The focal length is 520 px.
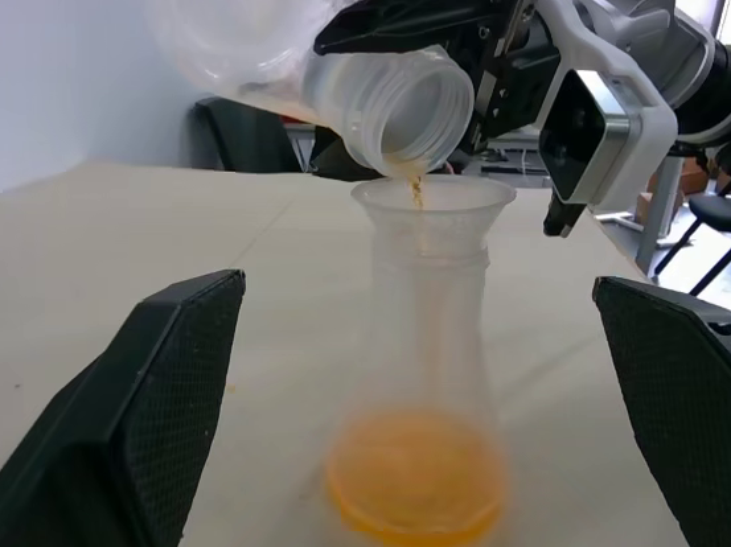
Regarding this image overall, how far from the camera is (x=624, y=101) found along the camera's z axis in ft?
0.563

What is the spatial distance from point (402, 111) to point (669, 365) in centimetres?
13.7

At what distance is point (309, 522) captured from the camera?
0.226 metres

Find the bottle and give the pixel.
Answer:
[423, 362]

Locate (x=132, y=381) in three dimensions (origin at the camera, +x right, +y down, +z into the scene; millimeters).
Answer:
(-28, 13, 64)

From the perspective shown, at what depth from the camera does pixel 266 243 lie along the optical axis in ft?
1.768

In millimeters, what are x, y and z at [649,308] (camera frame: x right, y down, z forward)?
(46, 6, 83)

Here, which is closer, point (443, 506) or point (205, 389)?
point (205, 389)

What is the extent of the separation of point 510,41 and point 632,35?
0.335ft

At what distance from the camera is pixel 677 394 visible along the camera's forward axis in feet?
0.249

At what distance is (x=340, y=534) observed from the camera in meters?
0.221

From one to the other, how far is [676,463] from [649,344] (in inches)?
0.72

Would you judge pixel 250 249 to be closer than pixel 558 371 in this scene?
No

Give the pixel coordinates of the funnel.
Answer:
(432, 210)

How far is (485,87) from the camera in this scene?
0.190 meters

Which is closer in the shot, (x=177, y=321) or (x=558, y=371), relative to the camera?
(x=177, y=321)

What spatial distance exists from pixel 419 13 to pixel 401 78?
0.076 feet

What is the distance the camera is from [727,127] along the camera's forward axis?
0.296 metres

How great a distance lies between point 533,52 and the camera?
0.605 ft
